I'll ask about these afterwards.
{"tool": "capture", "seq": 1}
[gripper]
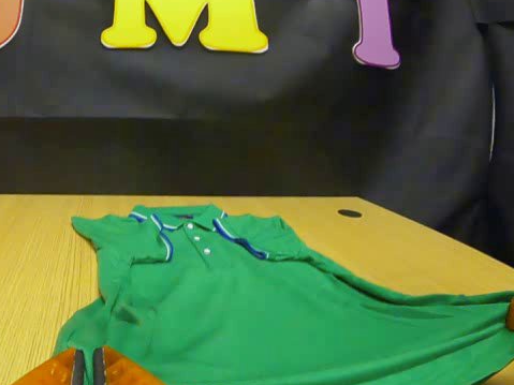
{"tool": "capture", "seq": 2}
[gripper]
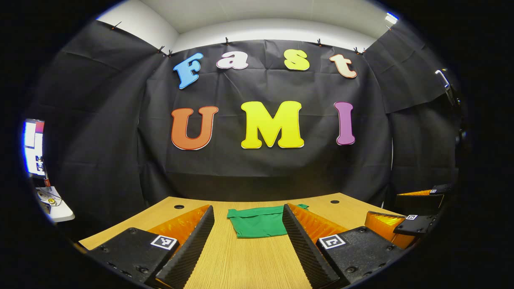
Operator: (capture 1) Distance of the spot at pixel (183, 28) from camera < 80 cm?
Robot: yes
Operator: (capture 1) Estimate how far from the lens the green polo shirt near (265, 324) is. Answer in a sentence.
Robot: The camera sees the green polo shirt near (265, 324) at a depth of 23.3 cm.
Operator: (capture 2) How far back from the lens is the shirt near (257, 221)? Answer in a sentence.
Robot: The range from the camera to the shirt near (257, 221) is 46.8 cm.
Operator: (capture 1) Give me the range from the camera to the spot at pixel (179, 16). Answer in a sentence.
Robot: The distance from the camera to the spot at pixel (179, 16) is 61.7 cm.
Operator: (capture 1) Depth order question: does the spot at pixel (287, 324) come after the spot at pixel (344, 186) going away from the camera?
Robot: no
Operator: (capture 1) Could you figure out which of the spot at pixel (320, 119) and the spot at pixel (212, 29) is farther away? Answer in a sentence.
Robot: Of the spot at pixel (320, 119) and the spot at pixel (212, 29), the one sitting further away is the spot at pixel (320, 119).
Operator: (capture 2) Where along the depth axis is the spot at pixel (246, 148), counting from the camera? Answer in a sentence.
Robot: The spot at pixel (246, 148) has a depth from the camera of 74.6 cm.
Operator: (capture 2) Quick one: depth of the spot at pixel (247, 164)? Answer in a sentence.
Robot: The camera's distance to the spot at pixel (247, 164) comes out to 74.3 cm.
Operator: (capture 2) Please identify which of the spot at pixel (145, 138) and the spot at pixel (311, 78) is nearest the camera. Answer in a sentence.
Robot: When the spot at pixel (145, 138) and the spot at pixel (311, 78) are compared by distance to the camera, the closer is the spot at pixel (145, 138).
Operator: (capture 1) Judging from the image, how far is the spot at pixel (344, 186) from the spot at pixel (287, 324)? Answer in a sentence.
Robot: Taking depth into account, the spot at pixel (344, 186) and the spot at pixel (287, 324) are 64.3 cm apart.
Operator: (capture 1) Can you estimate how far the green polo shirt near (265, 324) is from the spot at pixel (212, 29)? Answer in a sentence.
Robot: In the real scene, the spot at pixel (212, 29) and the green polo shirt near (265, 324) are separated by 64.0 cm, point to point.
